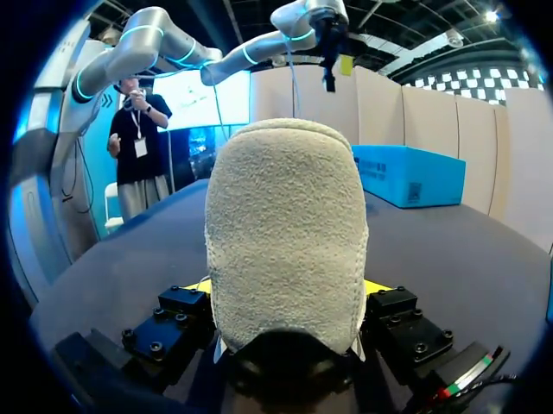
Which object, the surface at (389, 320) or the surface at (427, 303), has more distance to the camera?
surface at (427, 303)
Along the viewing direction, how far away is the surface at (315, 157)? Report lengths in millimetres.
68
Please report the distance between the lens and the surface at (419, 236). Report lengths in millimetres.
231
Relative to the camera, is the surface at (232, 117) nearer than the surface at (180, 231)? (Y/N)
N
